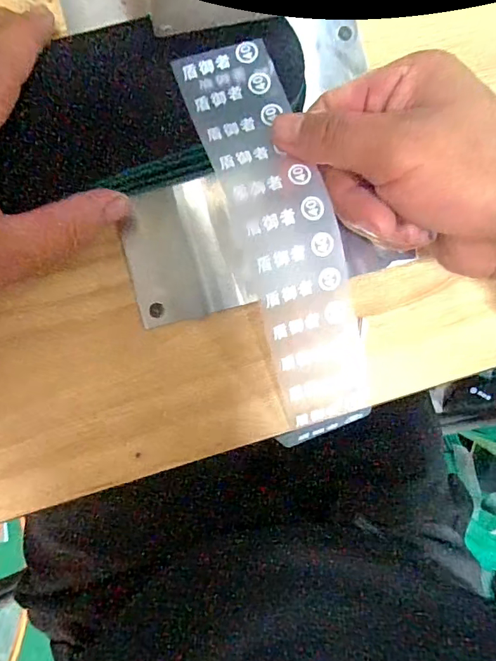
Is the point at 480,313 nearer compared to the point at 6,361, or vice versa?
the point at 6,361

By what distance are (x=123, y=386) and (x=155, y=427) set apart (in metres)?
0.025

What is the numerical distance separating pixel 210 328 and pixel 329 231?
75 mm

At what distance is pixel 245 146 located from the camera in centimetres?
21.5

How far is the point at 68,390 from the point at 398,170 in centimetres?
17.7

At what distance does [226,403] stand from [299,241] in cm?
8.7

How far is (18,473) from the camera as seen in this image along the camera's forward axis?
227mm

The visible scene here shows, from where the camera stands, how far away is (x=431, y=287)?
25.6cm

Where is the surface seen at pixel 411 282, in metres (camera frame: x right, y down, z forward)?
(0.087, -0.025, 0.254)

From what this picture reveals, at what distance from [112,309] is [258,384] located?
0.081 m

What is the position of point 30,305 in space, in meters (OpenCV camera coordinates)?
(-0.104, -0.012, 0.229)

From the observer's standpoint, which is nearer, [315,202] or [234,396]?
[315,202]

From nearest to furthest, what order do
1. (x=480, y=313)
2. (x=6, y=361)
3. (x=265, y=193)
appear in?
(x=265, y=193) → (x=6, y=361) → (x=480, y=313)

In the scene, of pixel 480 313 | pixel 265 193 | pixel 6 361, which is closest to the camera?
pixel 265 193

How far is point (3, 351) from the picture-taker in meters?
0.230

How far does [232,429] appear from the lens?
0.239m

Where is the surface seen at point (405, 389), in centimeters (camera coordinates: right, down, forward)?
(8.3, 3.1, 25.1)

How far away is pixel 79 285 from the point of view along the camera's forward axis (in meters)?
0.232

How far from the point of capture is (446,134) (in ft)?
0.569

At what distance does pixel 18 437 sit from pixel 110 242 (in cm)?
10.3

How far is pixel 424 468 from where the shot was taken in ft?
1.565

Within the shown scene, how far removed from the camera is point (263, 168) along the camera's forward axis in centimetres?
21.2
